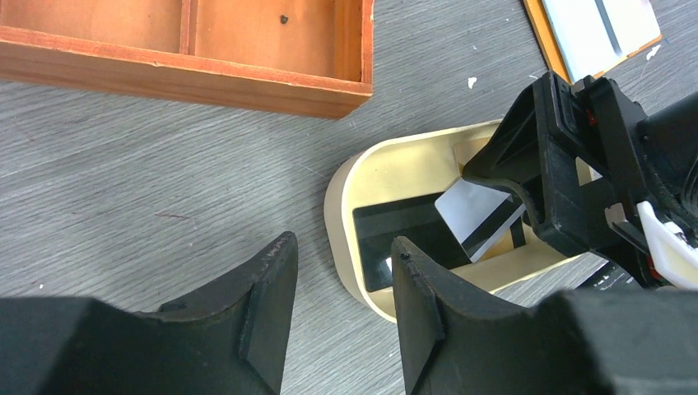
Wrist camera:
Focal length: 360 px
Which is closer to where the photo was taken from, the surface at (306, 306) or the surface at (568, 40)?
the surface at (306, 306)

